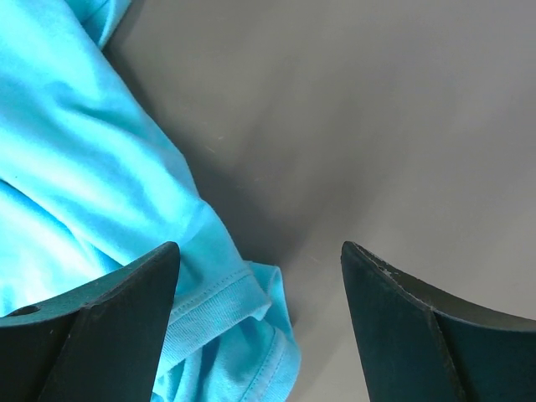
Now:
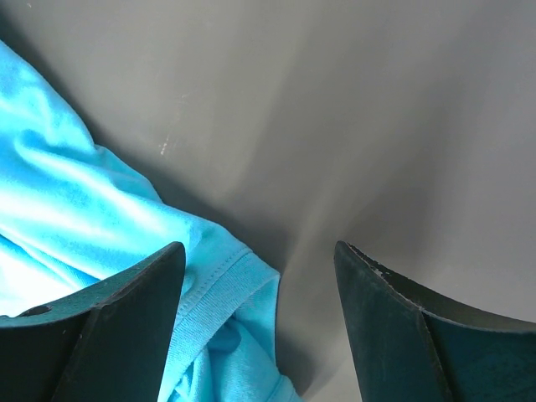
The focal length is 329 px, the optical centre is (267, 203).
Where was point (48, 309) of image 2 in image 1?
on the gripper
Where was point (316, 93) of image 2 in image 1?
[343, 25]
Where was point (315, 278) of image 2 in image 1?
[329, 192]
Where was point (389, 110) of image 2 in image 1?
[399, 43]
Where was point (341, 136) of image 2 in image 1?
[360, 63]
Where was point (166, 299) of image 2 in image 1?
on the gripper
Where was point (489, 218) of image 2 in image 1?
[468, 133]
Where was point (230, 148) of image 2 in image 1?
[262, 71]
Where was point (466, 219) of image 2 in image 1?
[452, 135]
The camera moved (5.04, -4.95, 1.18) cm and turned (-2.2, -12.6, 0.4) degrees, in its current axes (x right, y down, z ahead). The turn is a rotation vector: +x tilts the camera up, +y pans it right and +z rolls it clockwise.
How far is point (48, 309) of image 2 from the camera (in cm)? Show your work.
In image 1: it moves with the camera, so can't triangulate
Depth by eye ~ 7.5 cm
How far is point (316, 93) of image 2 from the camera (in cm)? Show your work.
In image 1: (343, 25)
Lens distortion: small
Corrected for the turn = (343, 25) rotated by (2.2, 12.6, -0.4) degrees = (426, -8)
Parallax in x = 426 - 316 = 110 px
Pixels from centre = 426 - 267 = 159 px
Depth = (focal length * move right - pixels from centre * move ahead) / parallax = (329 * 5.04 - 159 * 1.18) / 110 = (1658.16 - 187.62) / 110 = 1470.54 / 110 = 13.4 cm
